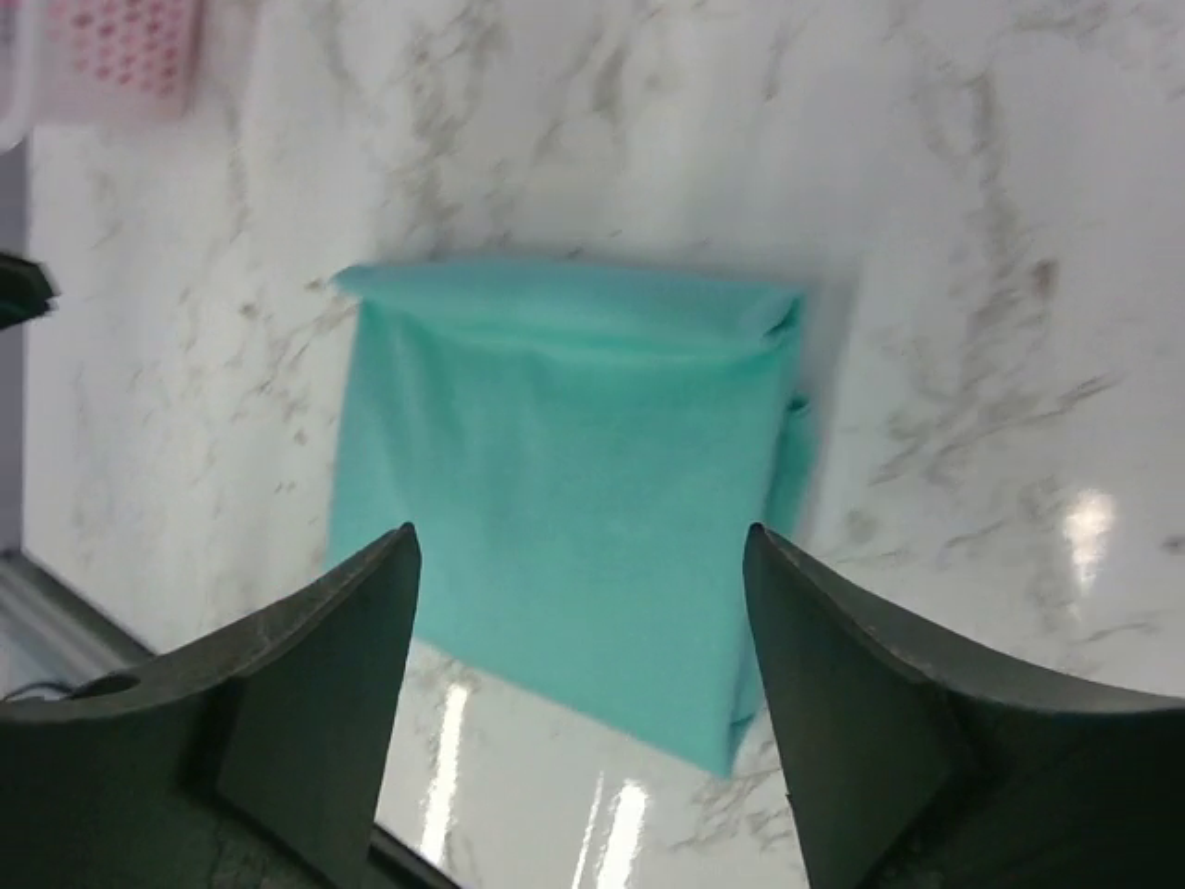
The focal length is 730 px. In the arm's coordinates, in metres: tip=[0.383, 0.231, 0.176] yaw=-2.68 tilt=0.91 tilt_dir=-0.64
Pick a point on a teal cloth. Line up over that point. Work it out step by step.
Teal cloth: at (582, 430)
Where the gripper would land: (773, 472)
Gap right in the picture ~ -0.083 m
Gap up in the picture ~ 0.013 m
Picture right, in the arm's axes = (cos(yaw), sin(yaw)) = (cos(-2.68), sin(-2.68)) = (-0.895, -0.445)
Picture up, in the arm's axes = (-sin(yaw), cos(yaw)) = (0.445, -0.895)
Move = gap right * picture right + gap up * picture up = -0.083 * (-0.895, -0.445) + 0.013 * (0.445, -0.895) = (0.080, 0.025) m
Goal = tip + move = (0.383, 0.231) + (0.080, 0.025) = (0.463, 0.256) m
Distance to move = sqrt(0.080**2 + 0.025**2) = 0.084 m
Lined up before moving (within 0.02 m)? 0.084 >= 0.02, so no
